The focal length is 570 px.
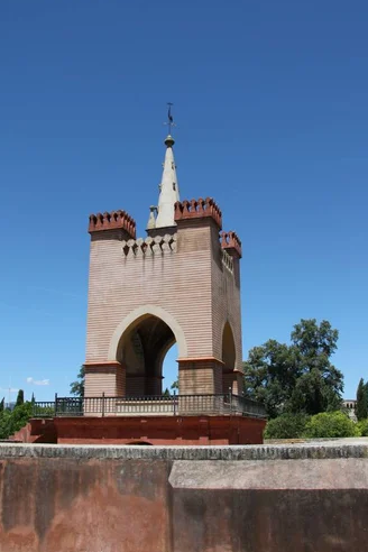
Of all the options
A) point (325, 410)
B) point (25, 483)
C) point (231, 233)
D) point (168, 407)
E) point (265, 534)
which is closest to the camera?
point (265, 534)

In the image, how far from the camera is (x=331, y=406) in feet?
159

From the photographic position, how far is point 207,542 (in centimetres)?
567

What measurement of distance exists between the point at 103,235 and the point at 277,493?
13.8 meters

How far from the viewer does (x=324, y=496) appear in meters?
5.38

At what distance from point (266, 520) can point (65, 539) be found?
2372 millimetres

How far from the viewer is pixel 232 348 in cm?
1974

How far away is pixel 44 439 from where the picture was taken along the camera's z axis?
17.9 meters

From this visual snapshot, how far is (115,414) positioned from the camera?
53.3 feet

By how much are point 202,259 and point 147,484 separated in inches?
441

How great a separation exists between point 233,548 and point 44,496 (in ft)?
7.65

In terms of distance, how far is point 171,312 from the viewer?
16951mm

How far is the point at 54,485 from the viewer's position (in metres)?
6.57

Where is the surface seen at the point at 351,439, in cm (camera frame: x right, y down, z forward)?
(699, 680, 2387)

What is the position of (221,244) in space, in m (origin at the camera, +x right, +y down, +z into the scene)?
(1.30, -1.11, 19.70)

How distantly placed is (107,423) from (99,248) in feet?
18.7

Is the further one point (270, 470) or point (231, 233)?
point (231, 233)

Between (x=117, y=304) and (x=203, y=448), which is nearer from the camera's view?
(x=203, y=448)

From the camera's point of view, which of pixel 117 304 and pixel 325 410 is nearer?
pixel 117 304

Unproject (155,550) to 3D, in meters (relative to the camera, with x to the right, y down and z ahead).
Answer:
(-0.30, 2.89, 6.03)

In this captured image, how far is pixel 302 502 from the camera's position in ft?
17.8

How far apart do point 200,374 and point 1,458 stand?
968cm

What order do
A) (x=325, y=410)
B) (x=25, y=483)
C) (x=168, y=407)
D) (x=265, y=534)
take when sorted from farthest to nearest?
(x=325, y=410) > (x=168, y=407) > (x=25, y=483) > (x=265, y=534)
